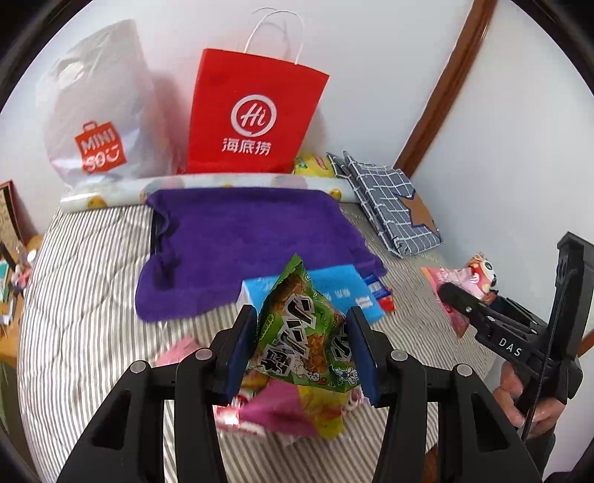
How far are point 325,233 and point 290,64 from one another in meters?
0.320

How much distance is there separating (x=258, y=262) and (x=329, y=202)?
21.7 cm

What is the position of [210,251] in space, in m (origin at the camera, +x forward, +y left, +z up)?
(0.309, 0.130, 0.001)

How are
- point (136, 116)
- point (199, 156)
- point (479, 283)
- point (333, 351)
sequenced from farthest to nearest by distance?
point (199, 156)
point (136, 116)
point (479, 283)
point (333, 351)

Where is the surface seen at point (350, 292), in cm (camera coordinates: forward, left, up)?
(26.6, -5.8, -4.8)

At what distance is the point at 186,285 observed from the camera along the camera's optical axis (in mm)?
260

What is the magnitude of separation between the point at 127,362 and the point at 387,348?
25.2cm

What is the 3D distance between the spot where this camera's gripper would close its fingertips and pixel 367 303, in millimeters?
159

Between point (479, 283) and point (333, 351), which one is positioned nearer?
point (333, 351)

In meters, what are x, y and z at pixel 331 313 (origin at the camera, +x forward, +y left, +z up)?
(0.103, -0.014, -0.028)

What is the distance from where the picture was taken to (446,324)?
0.366m

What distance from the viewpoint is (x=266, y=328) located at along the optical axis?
98 millimetres

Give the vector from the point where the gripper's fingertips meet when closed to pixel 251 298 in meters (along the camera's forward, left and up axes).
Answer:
(0.090, 0.049, -0.011)

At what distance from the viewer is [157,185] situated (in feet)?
1.031

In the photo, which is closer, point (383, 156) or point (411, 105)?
point (411, 105)

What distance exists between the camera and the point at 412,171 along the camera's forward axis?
2.353 feet

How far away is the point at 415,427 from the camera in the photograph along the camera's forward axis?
41 mm

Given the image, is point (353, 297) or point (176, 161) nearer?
point (353, 297)

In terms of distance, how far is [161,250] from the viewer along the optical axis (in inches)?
10.60

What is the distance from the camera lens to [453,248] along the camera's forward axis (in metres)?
0.615

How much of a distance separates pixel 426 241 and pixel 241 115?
0.505 meters

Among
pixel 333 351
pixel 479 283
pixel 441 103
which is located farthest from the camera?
pixel 441 103

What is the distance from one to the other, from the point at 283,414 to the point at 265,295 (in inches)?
4.63

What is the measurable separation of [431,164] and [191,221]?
2.419 ft

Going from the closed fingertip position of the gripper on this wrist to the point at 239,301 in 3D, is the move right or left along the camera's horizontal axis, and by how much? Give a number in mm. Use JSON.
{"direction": "left", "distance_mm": 69}

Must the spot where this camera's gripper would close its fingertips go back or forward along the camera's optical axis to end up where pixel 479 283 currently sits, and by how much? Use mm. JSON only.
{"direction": "forward", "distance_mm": 28}

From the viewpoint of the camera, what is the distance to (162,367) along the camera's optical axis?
6.6 centimetres
